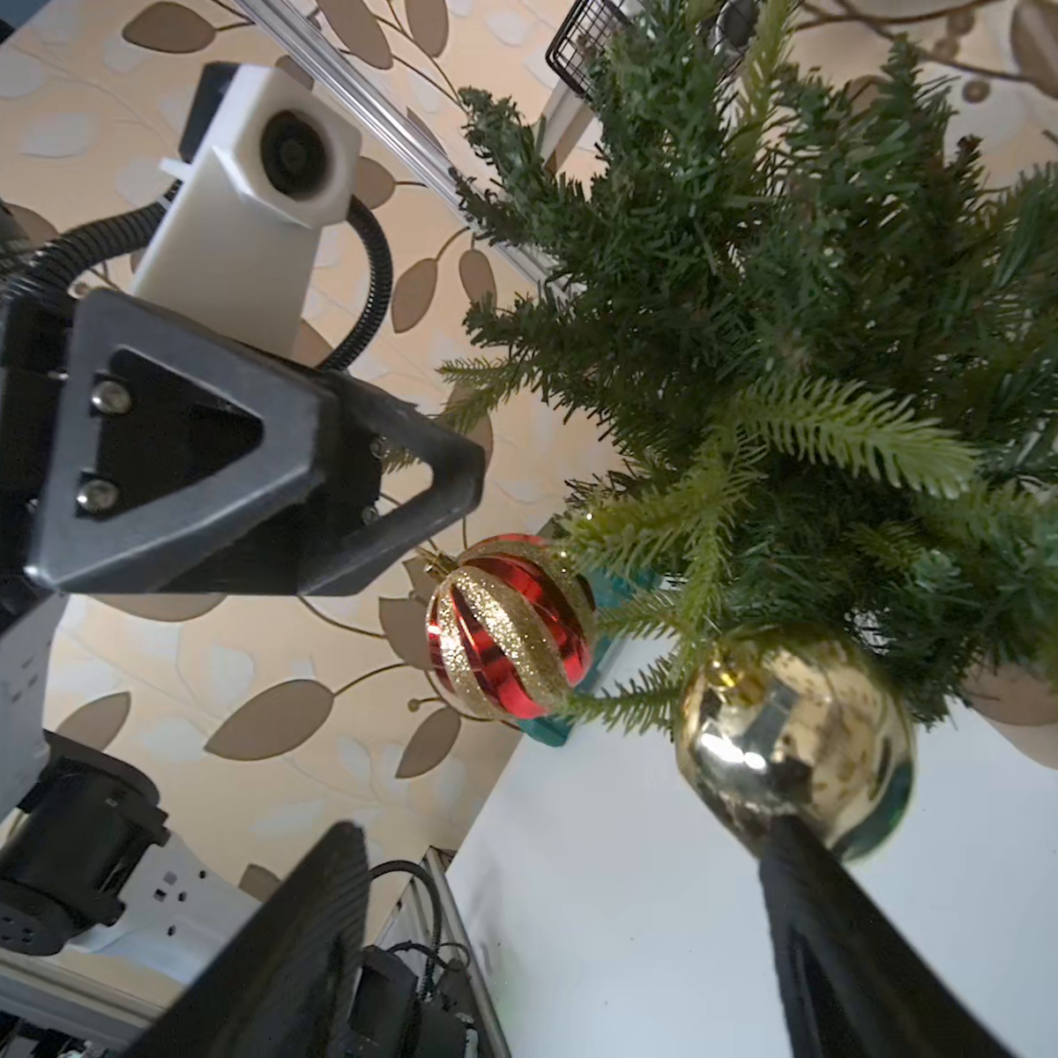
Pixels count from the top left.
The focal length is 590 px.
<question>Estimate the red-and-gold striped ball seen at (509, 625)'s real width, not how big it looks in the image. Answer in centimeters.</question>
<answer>Around 7.1 cm</answer>
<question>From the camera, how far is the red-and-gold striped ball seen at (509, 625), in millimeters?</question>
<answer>Around 230 mm</answer>
